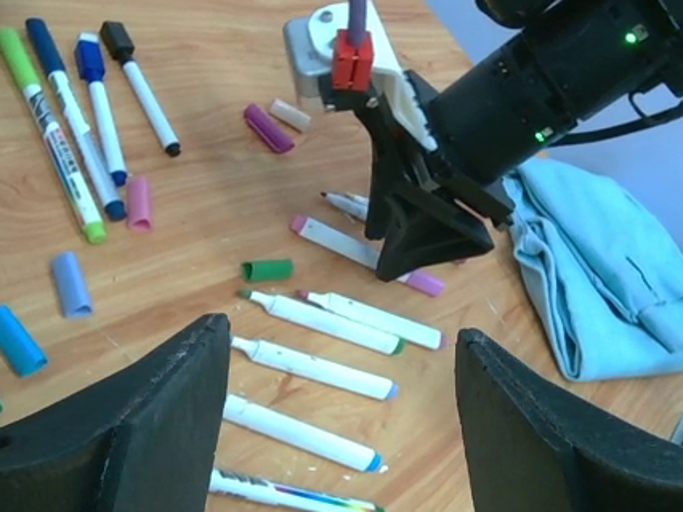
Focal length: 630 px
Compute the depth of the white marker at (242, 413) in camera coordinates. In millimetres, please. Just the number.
305
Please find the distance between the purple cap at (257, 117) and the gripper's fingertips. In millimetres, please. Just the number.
321
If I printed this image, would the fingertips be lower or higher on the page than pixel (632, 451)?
higher
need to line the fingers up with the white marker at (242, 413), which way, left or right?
left
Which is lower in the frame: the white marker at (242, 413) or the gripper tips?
the white marker at (242, 413)
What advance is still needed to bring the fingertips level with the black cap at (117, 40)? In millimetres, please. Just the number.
277
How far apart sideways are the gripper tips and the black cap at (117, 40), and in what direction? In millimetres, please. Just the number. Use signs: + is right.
-149
